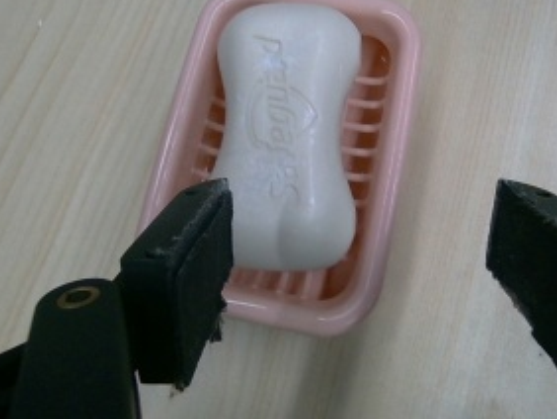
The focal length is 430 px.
Judging by the image, how wide do you think the white soap bar @ <291, 44> is?
1. 3.6 cm 2. 2.0 cm
Answer: 1.
How long is the white soap bar @ <291, 44>?
1. 8.8 cm 2. 31.5 cm 3. 16.6 cm
Answer: 1.
